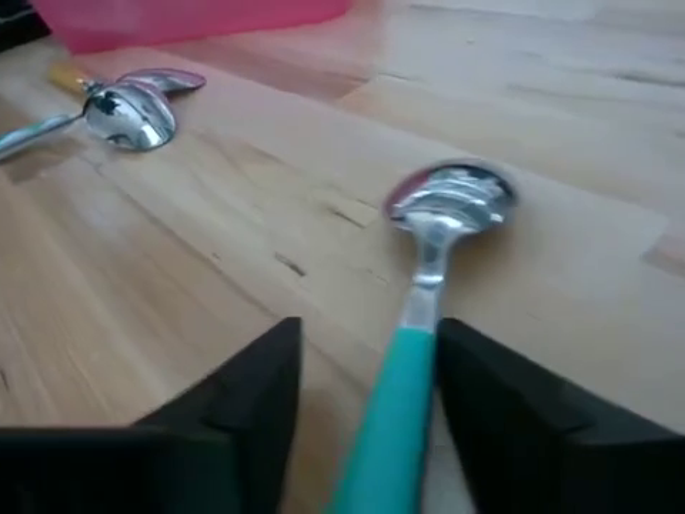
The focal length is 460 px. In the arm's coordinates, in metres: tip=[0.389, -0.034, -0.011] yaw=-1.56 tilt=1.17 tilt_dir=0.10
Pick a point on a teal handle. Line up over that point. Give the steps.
Teal handle: at (380, 483)
Spot straight below the gripper: (375, 345)
Offset right in the image ≈ 0.000 m
Offset up in the image ≈ -0.037 m
Image right, in the arm's axes = (cos(yaw), sin(yaw)) = (cos(-1.56), sin(-1.56)) = (0.011, -1.000)
Image up, in the arm's axes = (-sin(yaw), cos(yaw)) = (1.000, 0.011)
Move = offset right × image right + offset up × image up = 0.000 × (0.011, -1.000) + (-0.037) × (1.000, 0.011) = (-0.037, 0.000) m
New position = tip + move = (0.389, -0.034) + (-0.037, 0.000) = (0.352, -0.034) m
Length of the move = √((-0.037)² + 0.000²) = 0.037 m
Lined up before moving (within 0.02 m)? 0.037 ≥ 0.02, so no
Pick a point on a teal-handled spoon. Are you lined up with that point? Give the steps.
Teal-handled spoon: at (455, 199)
Spot straight below the gripper: (375, 345)
Offset right in the image ≈ 0.029 m
Offset up in the image ≈ 0.047 m
Image right, in the arm's axes = (cos(yaw), sin(yaw)) = (cos(-1.56), sin(-1.56)) = (0.011, -1.000)
Image up, in the arm's axes = (-sin(yaw), cos(yaw)) = (1.000, 0.011)
Move = offset right × image right + offset up × image up = 0.029 × (0.011, -1.000) + 0.047 × (1.000, 0.011) = (0.047, -0.028) m
New position = tip + move = (0.389, -0.034) + (0.047, -0.028) = (0.436, -0.062) m
Length of the move = √(0.047² + (-0.028)²) = 0.055 m
Lined up (within 0.02 m)? 0.055 ≥ 0.02, so no
